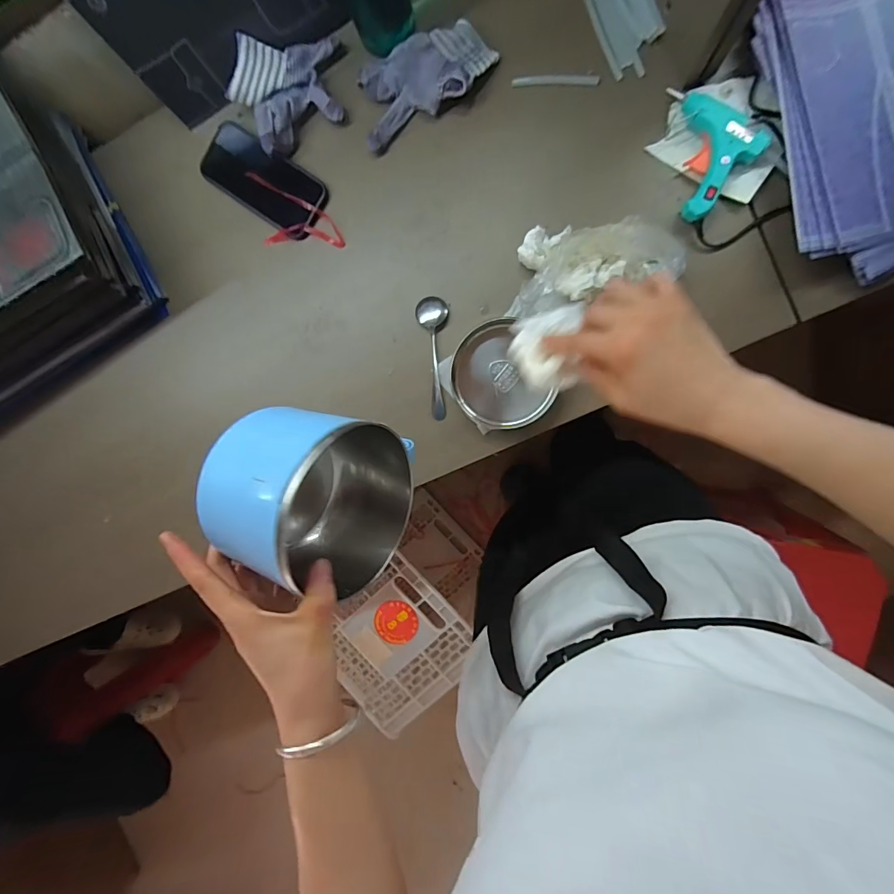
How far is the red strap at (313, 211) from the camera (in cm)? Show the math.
Edges: (247, 172), (345, 246)
Actual size across the line of sight: about 15.9 cm
Size in pixels = sqrt((345 - 247)^2 + (246 - 172)^2) = 123 px
Focal length: about 430 px
Distance = focal length * actual size / size in pixels = 430 * 15.9 / 123 = 55.6 cm
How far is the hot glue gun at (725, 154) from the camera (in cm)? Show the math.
Edges: (697, 90), (697, 223)
Actual size across the line of sight: about 14.8 cm
Size in pixels = 223 - 90 = 133 px
Distance = focal length * actual size / size in pixels = 430 * 14.8 / 133 = 47.8 cm
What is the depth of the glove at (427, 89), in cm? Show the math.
Edges: (369, 144), (499, 53)
Actual size across the line of sight: about 18.9 cm
Size in pixels = sqrt((499 - 369)^2 + (144 - 53)^2) = 159 px
Distance = focal length * actual size / size in pixels = 430 * 18.9 / 159 = 51.1 cm
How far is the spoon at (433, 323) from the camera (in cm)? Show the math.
Edges: (435, 296), (435, 420)
Actual size across the line of sight: about 15.9 cm
Size in pixels = 420 - 296 = 124 px
Distance = focal length * actual size / size in pixels = 430 * 15.9 / 124 = 55.1 cm
